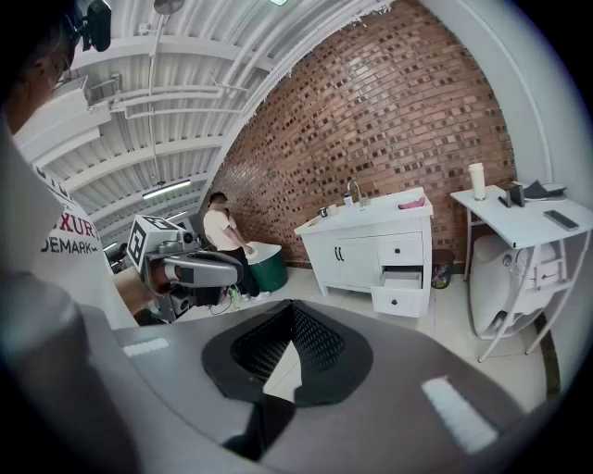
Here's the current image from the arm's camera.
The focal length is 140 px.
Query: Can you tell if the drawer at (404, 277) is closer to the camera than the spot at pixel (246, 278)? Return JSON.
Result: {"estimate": true}
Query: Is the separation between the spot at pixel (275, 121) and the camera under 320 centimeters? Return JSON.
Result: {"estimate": true}
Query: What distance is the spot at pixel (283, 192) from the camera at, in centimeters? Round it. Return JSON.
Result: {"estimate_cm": 218}
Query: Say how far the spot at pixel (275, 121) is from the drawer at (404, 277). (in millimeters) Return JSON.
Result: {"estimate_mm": 2460}
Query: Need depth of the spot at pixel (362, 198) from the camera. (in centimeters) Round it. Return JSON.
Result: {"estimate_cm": 131}
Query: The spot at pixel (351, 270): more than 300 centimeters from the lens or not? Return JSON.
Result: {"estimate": false}
